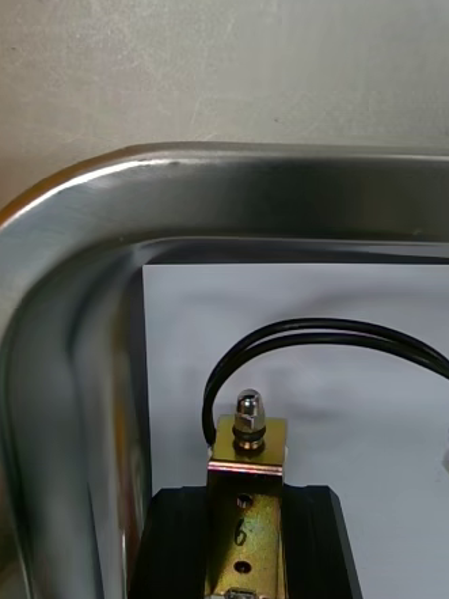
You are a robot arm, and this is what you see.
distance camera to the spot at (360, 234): 3 inches
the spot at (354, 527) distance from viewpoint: 5 inches
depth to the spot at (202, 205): 3 inches
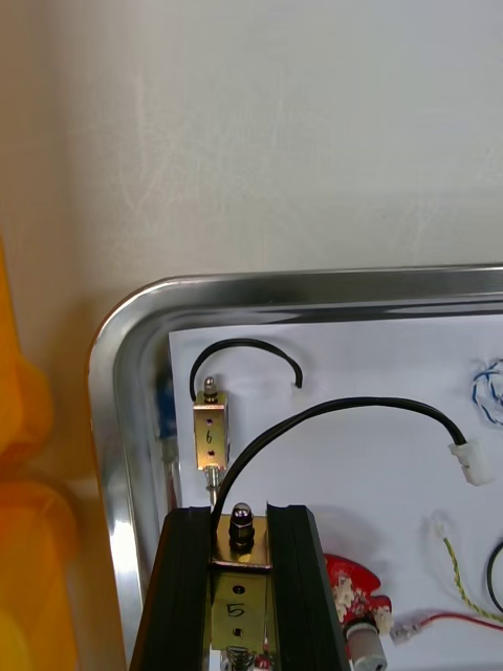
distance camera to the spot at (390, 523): 8 inches
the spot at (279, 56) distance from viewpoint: 6 inches
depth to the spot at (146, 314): 6 inches
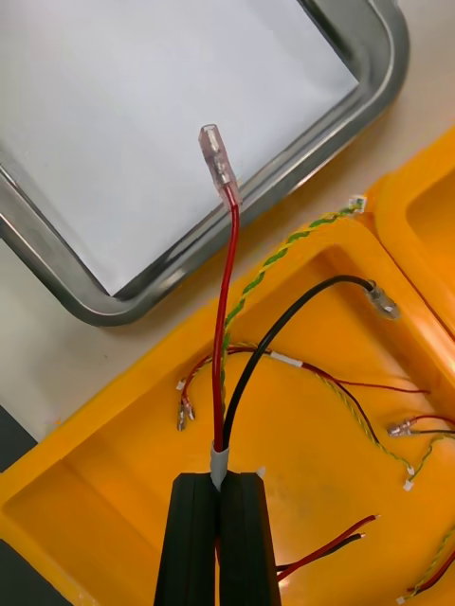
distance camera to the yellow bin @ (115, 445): 12 inches
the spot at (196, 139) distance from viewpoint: 10 inches
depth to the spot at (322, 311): 10 inches
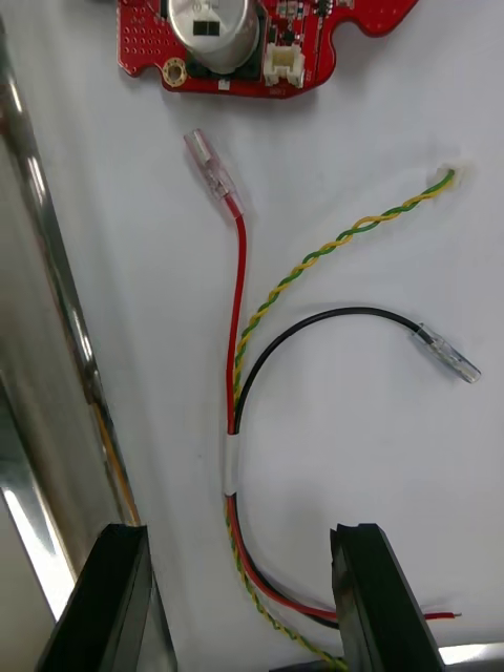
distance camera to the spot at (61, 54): 4 inches
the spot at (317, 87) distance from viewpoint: 4 inches
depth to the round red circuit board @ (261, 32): 4 inches
